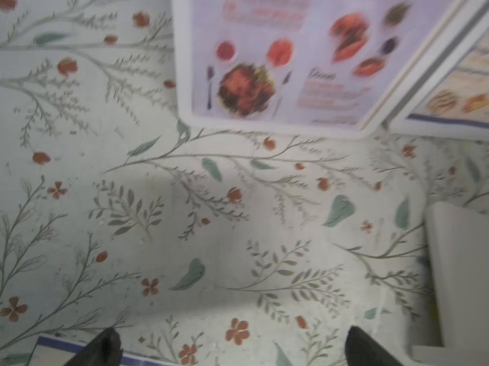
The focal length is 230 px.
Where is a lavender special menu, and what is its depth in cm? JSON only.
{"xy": [305, 62], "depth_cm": 14.4}
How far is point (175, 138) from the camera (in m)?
0.19
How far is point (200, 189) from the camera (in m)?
0.18
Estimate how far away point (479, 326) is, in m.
0.17
